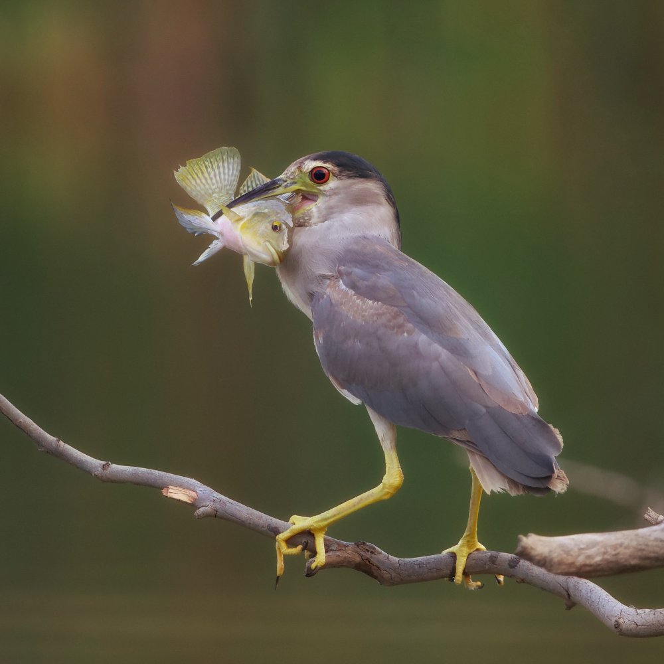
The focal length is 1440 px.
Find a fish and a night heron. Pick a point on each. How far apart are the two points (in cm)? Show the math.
Fish: at (238, 222), depth ~ 134.6 cm
Night heron: at (402, 344), depth ~ 131.4 cm
Gap across the image ~ 19.0 cm
Depth gap = 134.6 - 131.4 = 3.2 cm
Straight-line distance = sqrt(gap across the image**2 + depth gap**2) = sqrt(19.0**2 + 3.2**2) = 19.3 cm
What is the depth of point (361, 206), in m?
1.419
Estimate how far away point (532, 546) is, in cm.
98.4
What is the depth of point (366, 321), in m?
1.328
